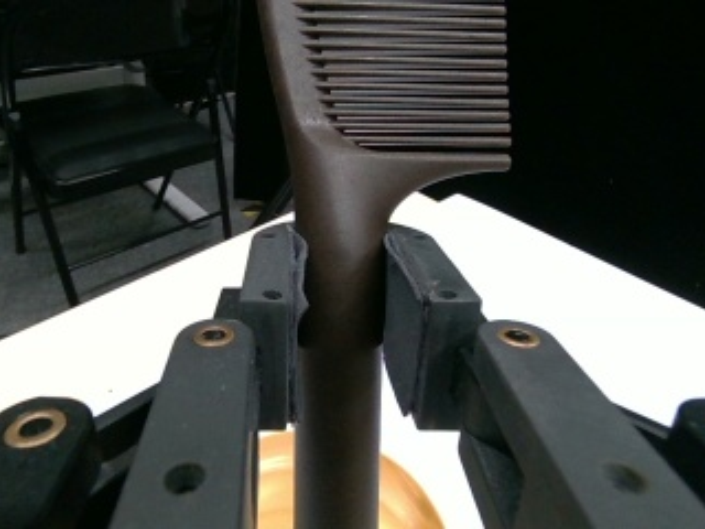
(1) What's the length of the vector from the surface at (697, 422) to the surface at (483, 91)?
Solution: approx 76 mm
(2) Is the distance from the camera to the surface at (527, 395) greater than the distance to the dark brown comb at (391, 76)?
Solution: nope
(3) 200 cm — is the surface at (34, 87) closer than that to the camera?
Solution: yep
